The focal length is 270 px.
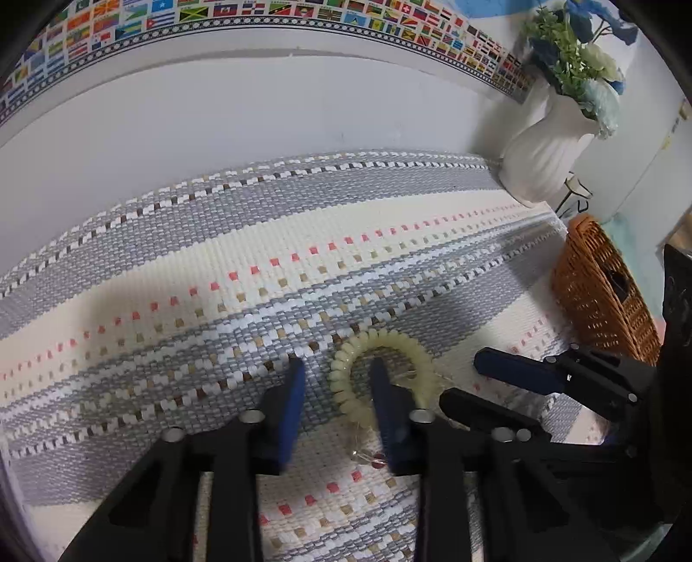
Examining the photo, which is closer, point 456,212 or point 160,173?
point 160,173

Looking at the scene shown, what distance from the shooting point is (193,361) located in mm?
117

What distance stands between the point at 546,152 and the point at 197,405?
41.3 cm

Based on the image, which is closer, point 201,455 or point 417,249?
point 201,455

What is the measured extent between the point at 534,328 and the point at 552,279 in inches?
2.97

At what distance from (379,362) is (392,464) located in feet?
0.19

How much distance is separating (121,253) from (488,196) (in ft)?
1.17

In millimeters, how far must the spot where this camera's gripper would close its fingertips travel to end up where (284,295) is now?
49

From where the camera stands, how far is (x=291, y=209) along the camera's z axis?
0.17 m

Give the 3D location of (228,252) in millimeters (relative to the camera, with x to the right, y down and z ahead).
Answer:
(-67, -26, 148)

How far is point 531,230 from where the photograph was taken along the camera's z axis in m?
0.26

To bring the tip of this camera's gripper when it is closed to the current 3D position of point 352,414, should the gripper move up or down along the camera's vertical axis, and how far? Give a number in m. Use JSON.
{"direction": "down", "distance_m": 0.021}

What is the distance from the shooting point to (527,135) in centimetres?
23.5

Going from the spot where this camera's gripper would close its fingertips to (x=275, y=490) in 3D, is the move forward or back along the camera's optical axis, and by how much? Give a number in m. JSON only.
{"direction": "back", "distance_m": 0.035}

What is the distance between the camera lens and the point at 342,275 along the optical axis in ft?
0.53

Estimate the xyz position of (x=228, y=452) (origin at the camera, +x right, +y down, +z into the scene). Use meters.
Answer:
(-0.031, 0.044, 0.060)

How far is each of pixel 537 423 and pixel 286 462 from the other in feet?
0.35

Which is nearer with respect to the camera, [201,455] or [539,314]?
[201,455]

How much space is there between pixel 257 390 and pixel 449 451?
9.1 cm

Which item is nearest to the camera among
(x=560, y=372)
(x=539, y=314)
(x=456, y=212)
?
(x=560, y=372)

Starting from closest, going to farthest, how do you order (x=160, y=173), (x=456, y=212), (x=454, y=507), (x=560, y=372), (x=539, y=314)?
(x=454, y=507) → (x=560, y=372) → (x=160, y=173) → (x=539, y=314) → (x=456, y=212)

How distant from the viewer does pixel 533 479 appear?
4.3cm

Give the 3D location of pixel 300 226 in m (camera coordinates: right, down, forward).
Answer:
(-0.026, -0.045, 0.169)

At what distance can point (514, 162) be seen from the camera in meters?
0.27

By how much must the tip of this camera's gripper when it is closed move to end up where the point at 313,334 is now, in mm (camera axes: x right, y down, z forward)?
(-14, -14, 10)

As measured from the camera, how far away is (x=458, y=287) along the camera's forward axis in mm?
181

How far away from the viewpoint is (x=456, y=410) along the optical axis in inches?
4.50
